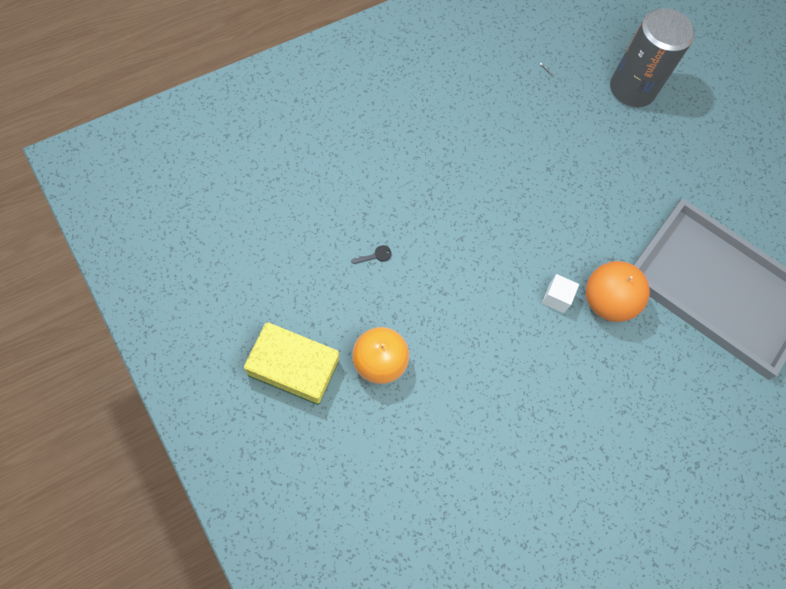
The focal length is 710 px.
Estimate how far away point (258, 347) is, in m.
0.78
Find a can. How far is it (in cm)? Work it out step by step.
Position in the image: (652, 57)
Edges: (629, 43), (672, 72)
Size in pixels = √((672 − 629)² + (72 − 43)²) = 52 px
Physical size ≈ 6.5 cm
Distance from the camera = focal length × physical size ÷ size in pixels = 710 × 6.5 ÷ 52 = 88.8 cm
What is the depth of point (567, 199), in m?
0.92
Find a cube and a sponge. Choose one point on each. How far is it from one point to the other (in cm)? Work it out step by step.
Cube: pixel (560, 294), depth ≈ 83.7 cm
Sponge: pixel (292, 363), depth ≈ 77.7 cm
Gap across the image ≈ 31.5 cm
Depth gap = 83.7 − 77.7 = 6.0 cm
Total distance = √(gap across the image² + depth gap²) = √(31.5² + 6.0²) = 32.1 cm
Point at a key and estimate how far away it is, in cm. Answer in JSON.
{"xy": [377, 255], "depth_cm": 86.7}
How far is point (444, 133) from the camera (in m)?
0.94
